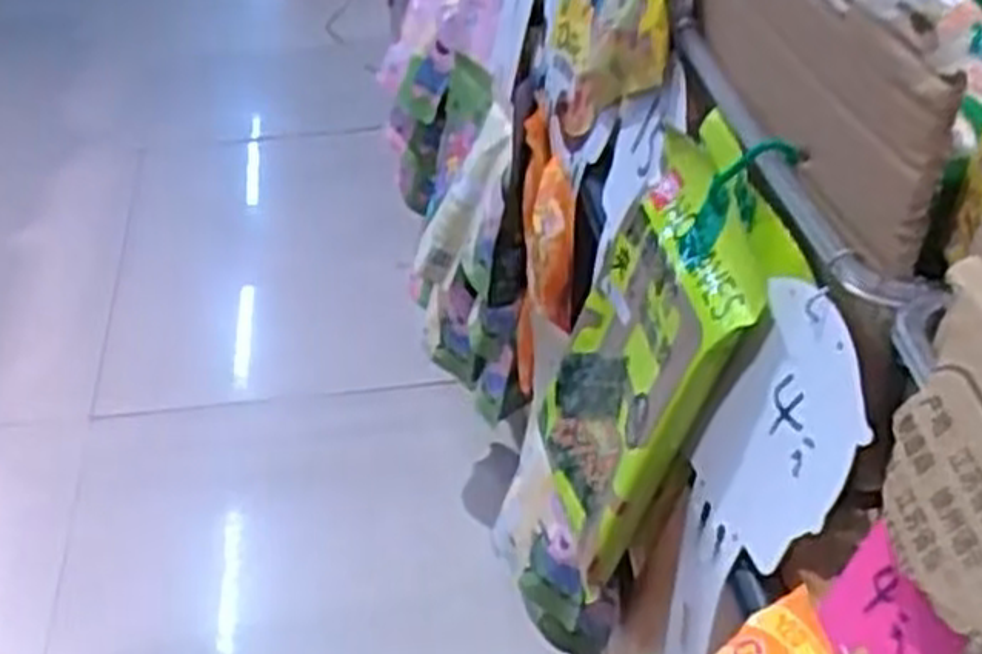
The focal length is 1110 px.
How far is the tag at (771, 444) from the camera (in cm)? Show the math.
Edges: (826, 291), (704, 560)
Physical span ≈ 13.1 cm
Span in the image = sqrt((826 - 704)^2 + (560 - 291)^2) = 295 px
Depth = focal length * physical span / span in the image = 1110 * 13.1 / 295 = 49.3 cm
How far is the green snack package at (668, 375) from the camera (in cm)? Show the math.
Edges: (717, 113), (591, 593)
Physical span ≈ 26.7 cm
Span in the image = sqrt((717 - 591)^2 + (593 - 113)^2) = 496 px
Depth = focal length * physical span / span in the image = 1110 * 26.7 / 496 = 59.8 cm
